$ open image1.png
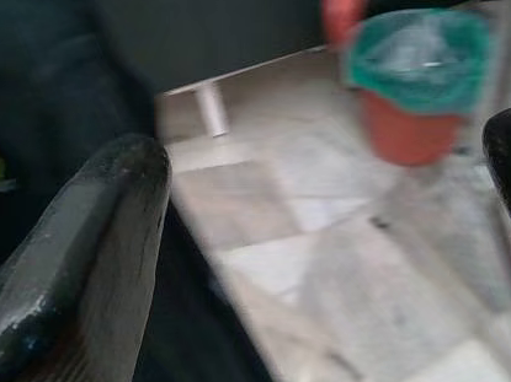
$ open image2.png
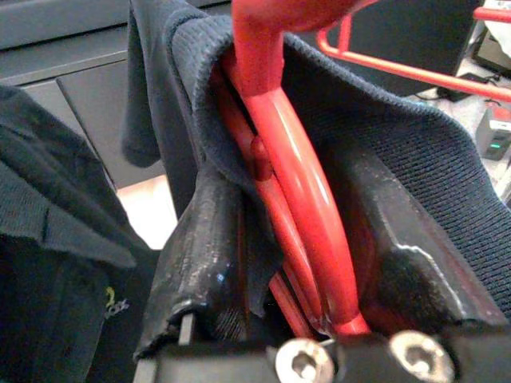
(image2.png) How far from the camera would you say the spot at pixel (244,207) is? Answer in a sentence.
The camera is separated from the spot at pixel (244,207) by 74 mm.

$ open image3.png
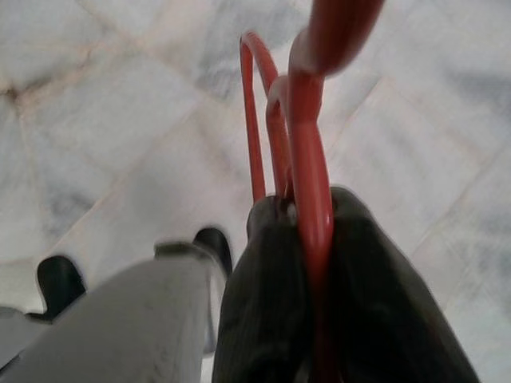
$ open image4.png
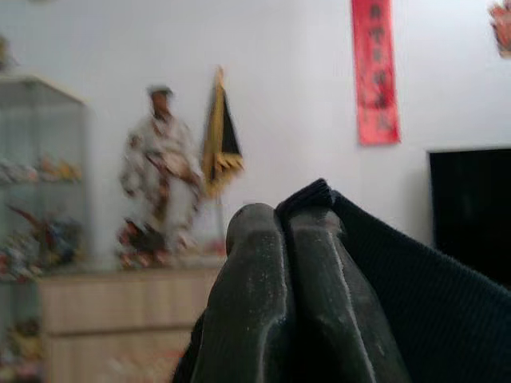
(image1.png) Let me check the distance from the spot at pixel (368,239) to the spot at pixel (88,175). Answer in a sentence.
A straight line from the spot at pixel (368,239) to the spot at pixel (88,175) would be 887 mm long.

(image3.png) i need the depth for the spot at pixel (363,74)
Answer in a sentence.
The z-distance from the camera to the spot at pixel (363,74) is 626 mm.

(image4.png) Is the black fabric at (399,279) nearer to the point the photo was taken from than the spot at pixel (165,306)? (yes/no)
yes

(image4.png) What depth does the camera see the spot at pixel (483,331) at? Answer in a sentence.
Relative to the camera, the spot at pixel (483,331) sits at a depth of 68 mm.

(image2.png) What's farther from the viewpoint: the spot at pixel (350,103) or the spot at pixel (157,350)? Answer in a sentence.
Checking the spot at pixel (350,103) against the spot at pixel (157,350), the farther from the camera turns out to be the spot at pixel (350,103).

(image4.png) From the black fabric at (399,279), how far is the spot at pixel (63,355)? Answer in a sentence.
The actual distance between the black fabric at (399,279) and the spot at pixel (63,355) is close to 1137 mm.

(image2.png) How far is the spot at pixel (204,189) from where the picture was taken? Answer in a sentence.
The z-distance from the camera to the spot at pixel (204,189) is 71 mm.

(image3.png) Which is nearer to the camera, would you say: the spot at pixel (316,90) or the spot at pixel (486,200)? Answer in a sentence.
Comparing how far the spot at pixel (316,90) and the spot at pixel (486,200) are from the camera, the nearer is the spot at pixel (316,90).

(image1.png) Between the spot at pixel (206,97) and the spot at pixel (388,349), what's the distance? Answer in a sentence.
Between the spot at pixel (206,97) and the spot at pixel (388,349), the distance is 665 mm.

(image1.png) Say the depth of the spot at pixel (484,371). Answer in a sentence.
The spot at pixel (484,371) has a depth from the camera of 749 mm.

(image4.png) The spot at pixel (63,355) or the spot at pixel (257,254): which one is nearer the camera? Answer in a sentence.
Between the spot at pixel (63,355) and the spot at pixel (257,254), the one that comes first in depth is the spot at pixel (257,254).

